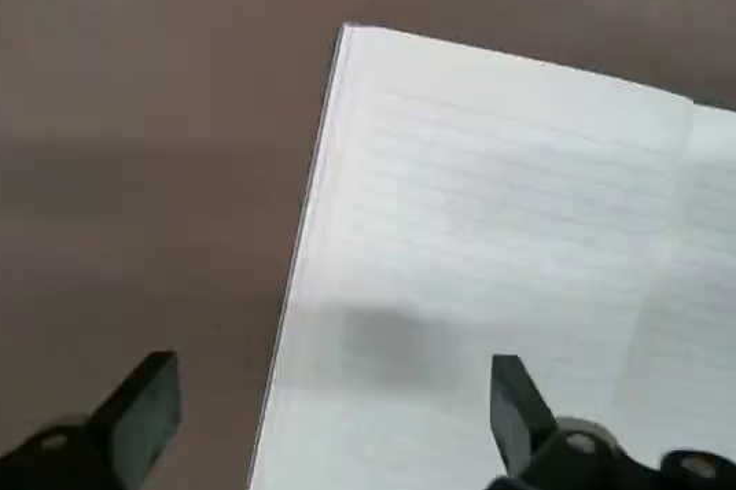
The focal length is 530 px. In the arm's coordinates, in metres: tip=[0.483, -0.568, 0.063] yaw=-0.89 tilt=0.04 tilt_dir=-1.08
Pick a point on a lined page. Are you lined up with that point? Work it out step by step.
Lined page: pixel (713, 379)
Spot straight below the gripper: (343, 292)
Error right in the picture ≈ 0.155 m
Error up in the picture ≈ -0.038 m
Picture right, in the arm's axes = (cos(yaw), sin(yaw)) = (cos(-0.89), sin(-0.89)) = (0.629, -0.777)
Picture up, in the arm's axes = (-sin(yaw), cos(yaw)) = (0.777, 0.629)
Move = error right × picture right + error up × picture up = 0.155 × (0.629, -0.777) + (-0.038) × (0.777, 0.629) = (0.068, -0.144) m
New position = tip + move = (0.483, -0.568) + (0.068, -0.144) = (0.551, -0.712) m
Length of the move = √(0.068² + (-0.144)²) = 0.159 m
Lined up (within 0.02 m)? 0.159 ≥ 0.02, so no
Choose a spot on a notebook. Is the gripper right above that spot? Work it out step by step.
Notebook: pixel (600, 228)
Spot straight below the gripper: (343, 292)
Error right in the picture ≈ 0.103 m
Error up in the picture ≈ 0.027 m
Picture right, in the arm's axes = (cos(yaw), sin(yaw)) = (cos(-0.89), sin(-0.89)) = (0.629, -0.777)
Picture up, in the arm's axes = (-sin(yaw), cos(yaw)) = (0.777, 0.629)
Move = error right × picture right + error up × picture up = 0.103 × (0.629, -0.777) + 0.027 × (0.777, 0.629) = (0.086, -0.063) m
New position = tip + move = (0.483, -0.568) + (0.086, -0.063) = (0.569, -0.631) m
Length of the move = √(0.086² + (-0.063)²) = 0.107 m
Lined up (within 0.02 m)? 0.107 ≥ 0.02, so no
